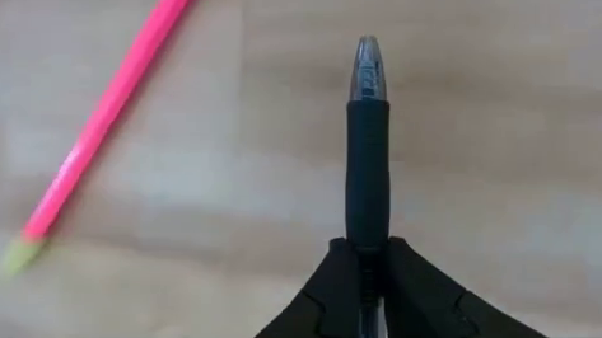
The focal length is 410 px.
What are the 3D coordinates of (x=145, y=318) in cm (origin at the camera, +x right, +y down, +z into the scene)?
(-5.8, 5.6, 15.5)

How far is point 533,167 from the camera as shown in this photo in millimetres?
110

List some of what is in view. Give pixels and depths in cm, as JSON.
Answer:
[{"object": "black grip", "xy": [367, 239], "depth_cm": 9.6}, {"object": "black pen", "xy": [367, 139], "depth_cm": 9.6}]

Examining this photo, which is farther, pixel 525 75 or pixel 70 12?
pixel 70 12

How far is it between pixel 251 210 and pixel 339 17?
0.065 m

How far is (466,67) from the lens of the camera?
0.109 metres

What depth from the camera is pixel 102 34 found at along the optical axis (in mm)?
135

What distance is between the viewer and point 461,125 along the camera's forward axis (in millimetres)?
113

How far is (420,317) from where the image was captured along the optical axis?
6.7cm

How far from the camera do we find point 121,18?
13.2 cm

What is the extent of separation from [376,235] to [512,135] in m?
0.049

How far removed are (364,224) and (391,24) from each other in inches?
2.19

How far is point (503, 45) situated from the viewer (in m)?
0.106

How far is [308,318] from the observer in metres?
0.064

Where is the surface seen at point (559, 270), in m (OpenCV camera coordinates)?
(0.075, 0.029, 0.114)

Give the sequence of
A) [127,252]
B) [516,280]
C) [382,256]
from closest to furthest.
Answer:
[382,256] < [516,280] < [127,252]

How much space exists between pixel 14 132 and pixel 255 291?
0.337ft

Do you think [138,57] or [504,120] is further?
[138,57]
